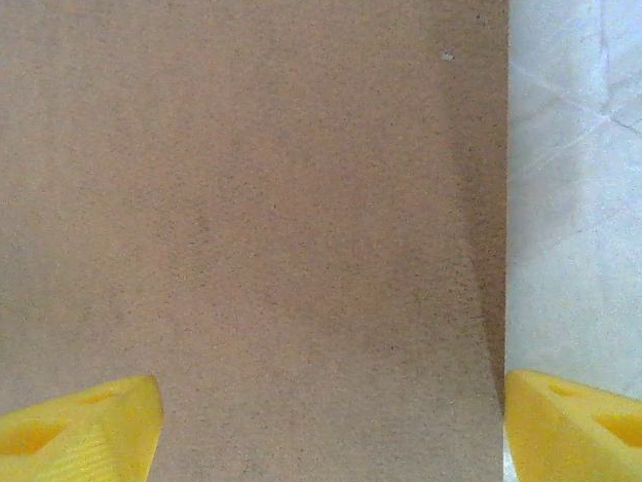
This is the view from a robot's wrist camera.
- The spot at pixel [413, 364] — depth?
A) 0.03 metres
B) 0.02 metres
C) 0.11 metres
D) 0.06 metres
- C) 0.11 metres
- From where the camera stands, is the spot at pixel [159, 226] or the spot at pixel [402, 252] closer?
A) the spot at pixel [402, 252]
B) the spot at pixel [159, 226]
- A) the spot at pixel [402, 252]
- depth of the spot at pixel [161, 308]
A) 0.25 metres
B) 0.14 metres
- B) 0.14 metres
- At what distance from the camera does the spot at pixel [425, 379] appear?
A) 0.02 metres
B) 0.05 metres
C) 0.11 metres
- C) 0.11 metres
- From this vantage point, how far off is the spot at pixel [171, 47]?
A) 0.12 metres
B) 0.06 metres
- A) 0.12 metres
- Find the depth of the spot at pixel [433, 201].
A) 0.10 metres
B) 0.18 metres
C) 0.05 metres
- A) 0.10 metres
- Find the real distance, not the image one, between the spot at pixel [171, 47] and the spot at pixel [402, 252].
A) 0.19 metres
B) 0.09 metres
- B) 0.09 metres
